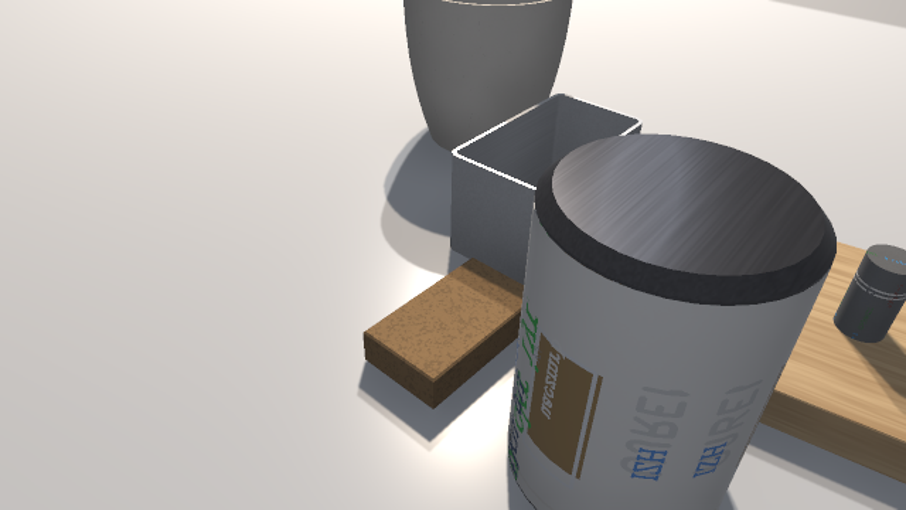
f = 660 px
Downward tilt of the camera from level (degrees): 37 degrees
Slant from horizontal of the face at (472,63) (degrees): 84 degrees
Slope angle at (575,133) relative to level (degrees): 90 degrees
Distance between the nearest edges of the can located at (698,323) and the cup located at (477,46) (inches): 6.6 inches
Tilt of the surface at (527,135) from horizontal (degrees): 90 degrees
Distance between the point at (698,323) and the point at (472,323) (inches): 5.1 inches
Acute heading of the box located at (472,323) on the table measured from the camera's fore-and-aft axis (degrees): 41 degrees
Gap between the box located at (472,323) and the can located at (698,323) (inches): 0.9 inches
